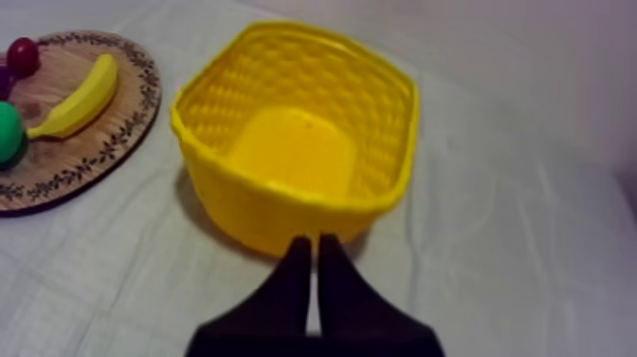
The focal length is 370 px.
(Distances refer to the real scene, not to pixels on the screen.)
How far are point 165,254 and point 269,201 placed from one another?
11.9 centimetres

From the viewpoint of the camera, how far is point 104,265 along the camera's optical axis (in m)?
0.252

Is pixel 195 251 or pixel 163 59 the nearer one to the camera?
pixel 195 251

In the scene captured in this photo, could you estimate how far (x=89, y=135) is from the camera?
0.317 m

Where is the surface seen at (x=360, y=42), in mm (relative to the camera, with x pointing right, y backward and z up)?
(55, -615, 241)

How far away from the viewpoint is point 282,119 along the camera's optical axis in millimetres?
419

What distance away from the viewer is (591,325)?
1.201 ft

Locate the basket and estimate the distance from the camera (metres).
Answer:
(293, 133), 0.409 metres

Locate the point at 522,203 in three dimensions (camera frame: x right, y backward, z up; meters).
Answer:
(0.272, -0.467, -0.033)

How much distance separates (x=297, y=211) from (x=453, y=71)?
50.3 centimetres

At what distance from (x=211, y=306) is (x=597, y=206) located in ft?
2.117

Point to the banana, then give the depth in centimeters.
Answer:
[79,94], 30.7 centimeters

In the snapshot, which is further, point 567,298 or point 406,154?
point 567,298

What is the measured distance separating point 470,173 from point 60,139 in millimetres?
496

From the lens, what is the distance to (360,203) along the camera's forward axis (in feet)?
0.773

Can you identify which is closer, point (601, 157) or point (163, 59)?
point (163, 59)

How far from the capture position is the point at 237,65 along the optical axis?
0.333 metres

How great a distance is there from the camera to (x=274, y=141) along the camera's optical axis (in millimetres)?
393

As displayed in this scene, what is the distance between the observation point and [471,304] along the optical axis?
339 millimetres
